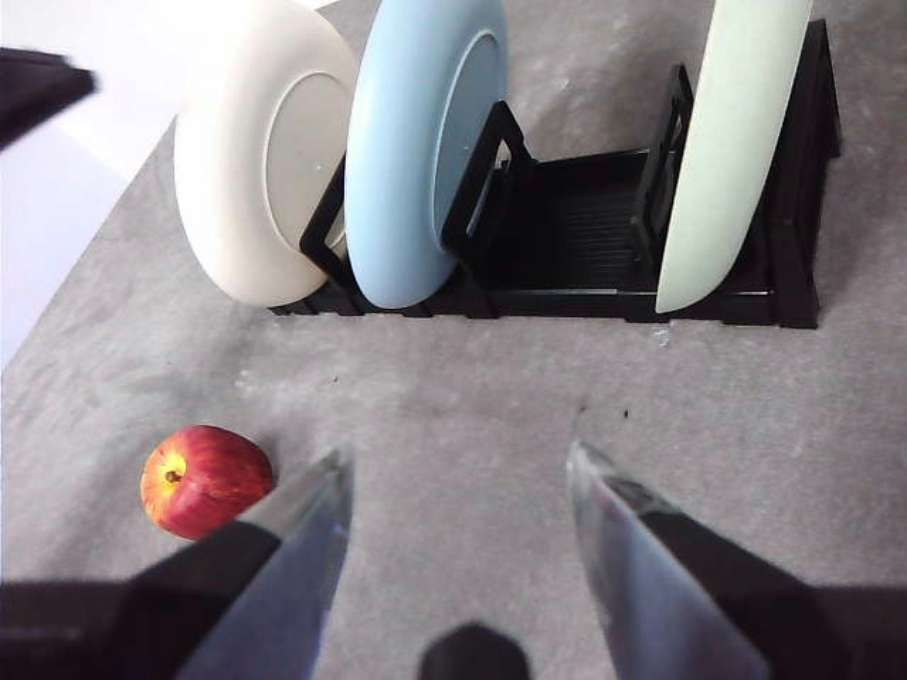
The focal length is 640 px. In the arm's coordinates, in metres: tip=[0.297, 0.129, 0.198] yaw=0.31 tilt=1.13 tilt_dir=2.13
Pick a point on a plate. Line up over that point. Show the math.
Plate: pixel (260, 145)
Going straight down, the gripper lands at: (672, 667)
Error right in the picture ≈ -0.149 m
Error up in the picture ≈ 0.261 m
Picture right, in the arm's axes = (cos(yaw), sin(yaw)) = (cos(0.31), sin(0.31)) = (0.952, 0.305)
Picture up, in the arm's axes = (-sin(yaw), cos(yaw)) = (-0.305, 0.952)
Move = error right · picture right + error up · picture up = -0.149 · (0.952, 0.305) + 0.261 · (-0.305, 0.952) = (-0.221, 0.203) m
Target = tip + move = (0.297, 0.129) + (-0.221, 0.203) = (0.076, 0.332) m
Length of the move = √((-0.221)² + 0.203²) = 0.300 m
Already lined up (within 0.02 m)? 0.300 ≥ 0.02, so no
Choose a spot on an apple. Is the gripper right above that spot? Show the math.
Apple: pixel (206, 473)
Going straight down, the gripper lands at: (672, 667)
Error right in the picture ≈ -0.242 m
Error up in the picture ≈ 0.120 m
Picture right, in the arm's axes = (cos(yaw), sin(yaw)) = (cos(0.31), sin(0.31)) = (0.952, 0.305)
Picture up, in the arm's axes = (-sin(yaw), cos(yaw)) = (-0.305, 0.952)
Move = error right · picture right + error up · picture up = -0.242 · (0.952, 0.305) + 0.120 · (-0.305, 0.952) = (-0.267, 0.040) m
Target = tip + move = (0.297, 0.129) + (-0.267, 0.040) = (0.030, 0.169) m
Length of the move = √((-0.267)² + 0.040²) = 0.270 m
Lined up (within 0.02 m)? 0.270 ≥ 0.02, so no
